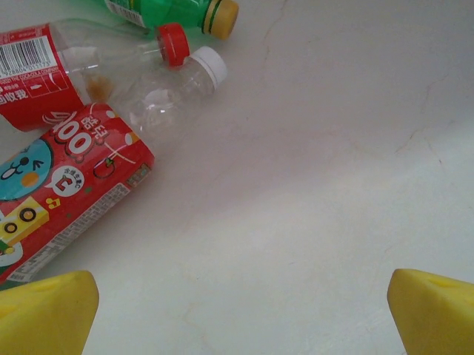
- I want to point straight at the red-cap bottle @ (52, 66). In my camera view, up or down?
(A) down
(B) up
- (B)
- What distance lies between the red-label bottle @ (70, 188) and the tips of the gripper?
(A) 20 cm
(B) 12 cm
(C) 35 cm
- (B)
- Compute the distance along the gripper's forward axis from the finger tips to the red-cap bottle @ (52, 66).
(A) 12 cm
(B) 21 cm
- (A)
